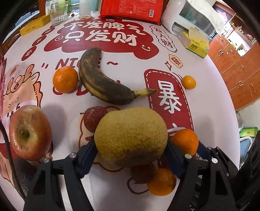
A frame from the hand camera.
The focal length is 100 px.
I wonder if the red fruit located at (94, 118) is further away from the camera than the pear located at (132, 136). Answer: Yep
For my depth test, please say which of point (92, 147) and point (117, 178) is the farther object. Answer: Point (117, 178)
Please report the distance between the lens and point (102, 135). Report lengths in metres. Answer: 0.077 m
